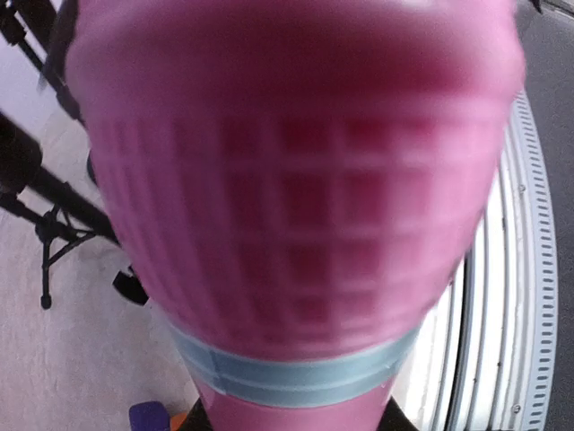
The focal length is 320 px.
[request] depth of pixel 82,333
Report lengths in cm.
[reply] Roughly 32.9 cm.
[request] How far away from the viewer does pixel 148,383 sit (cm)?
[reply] The depth is 30.1 cm.
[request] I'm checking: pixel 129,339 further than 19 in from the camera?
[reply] no
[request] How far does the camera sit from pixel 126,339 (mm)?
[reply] Looks like 323 mm.
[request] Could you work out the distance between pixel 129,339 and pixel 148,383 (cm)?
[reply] My estimate is 5.7 cm.
